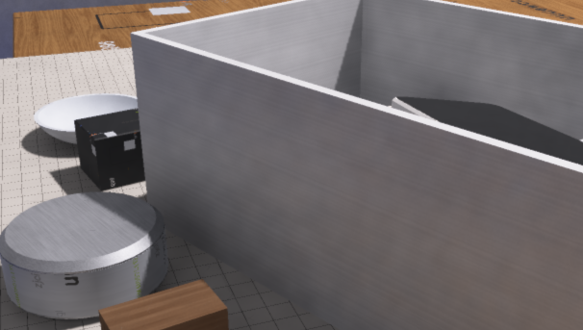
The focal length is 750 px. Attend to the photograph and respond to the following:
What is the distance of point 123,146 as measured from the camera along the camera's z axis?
1.677ft

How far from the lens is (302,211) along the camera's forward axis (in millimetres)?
361

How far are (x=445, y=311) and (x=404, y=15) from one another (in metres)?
0.273

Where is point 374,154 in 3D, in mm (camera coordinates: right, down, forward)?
(35, -4, 315)

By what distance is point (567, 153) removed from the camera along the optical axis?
332mm

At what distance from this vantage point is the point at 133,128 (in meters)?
0.517

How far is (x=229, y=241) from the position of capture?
416 mm

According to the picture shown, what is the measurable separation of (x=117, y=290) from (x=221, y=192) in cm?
7.6

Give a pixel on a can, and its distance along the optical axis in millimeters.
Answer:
[83,254], 369 millimeters

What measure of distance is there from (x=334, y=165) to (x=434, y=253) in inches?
2.42

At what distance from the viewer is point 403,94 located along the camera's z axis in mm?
548

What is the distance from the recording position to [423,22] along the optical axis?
20.31 inches

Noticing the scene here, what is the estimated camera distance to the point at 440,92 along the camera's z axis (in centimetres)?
52.3

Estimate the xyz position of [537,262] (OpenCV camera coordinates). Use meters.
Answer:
(0.091, 0.036, 0.271)
